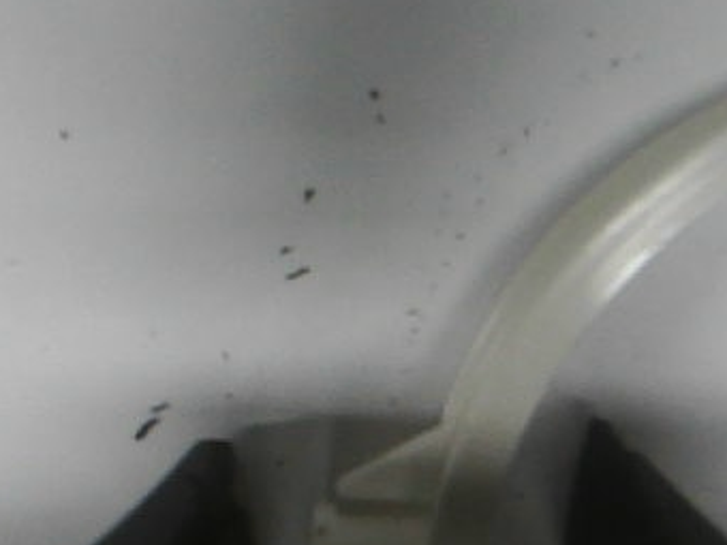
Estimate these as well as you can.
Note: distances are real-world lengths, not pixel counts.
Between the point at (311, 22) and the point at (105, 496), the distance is six centimetres.
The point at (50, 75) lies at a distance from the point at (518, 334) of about six centimetres.
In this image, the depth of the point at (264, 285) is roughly twelve centimetres.
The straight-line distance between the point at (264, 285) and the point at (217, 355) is one centimetre.
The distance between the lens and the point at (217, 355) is twelve centimetres.
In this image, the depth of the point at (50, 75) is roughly twelve centimetres.
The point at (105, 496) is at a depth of thirteen centimetres.
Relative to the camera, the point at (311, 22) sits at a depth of twelve centimetres.
